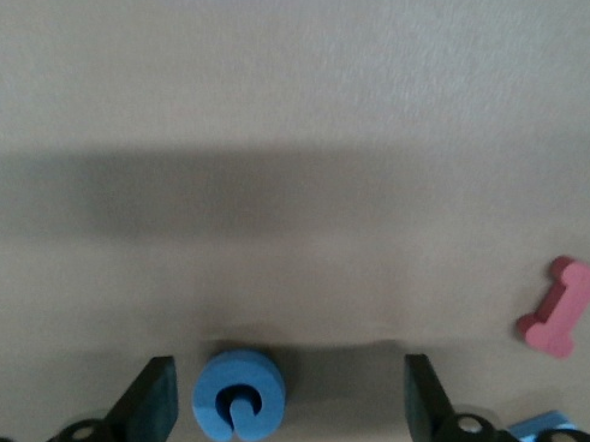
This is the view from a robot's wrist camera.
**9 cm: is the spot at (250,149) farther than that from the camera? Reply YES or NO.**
YES

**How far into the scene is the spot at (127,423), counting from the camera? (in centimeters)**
12.0

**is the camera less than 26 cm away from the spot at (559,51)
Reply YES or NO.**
YES

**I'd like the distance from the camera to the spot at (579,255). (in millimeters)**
149

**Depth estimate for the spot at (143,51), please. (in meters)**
0.144

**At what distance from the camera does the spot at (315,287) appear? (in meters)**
0.157

